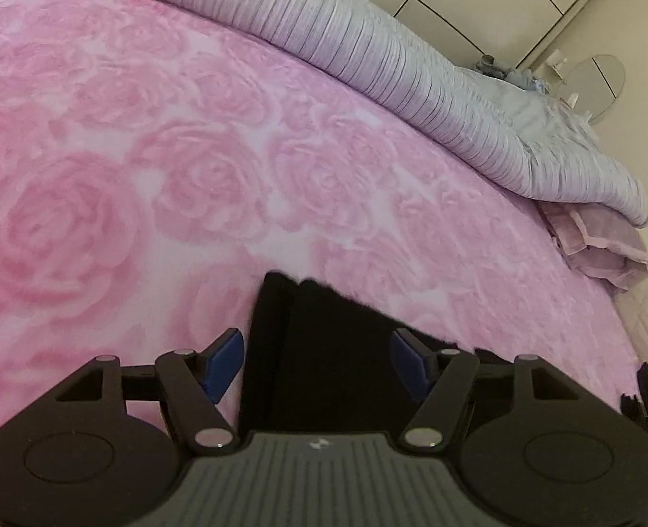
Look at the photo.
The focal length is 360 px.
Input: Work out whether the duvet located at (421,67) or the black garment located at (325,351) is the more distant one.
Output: duvet
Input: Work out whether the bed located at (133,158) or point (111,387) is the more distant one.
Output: bed located at (133,158)
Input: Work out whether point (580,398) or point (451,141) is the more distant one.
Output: point (451,141)
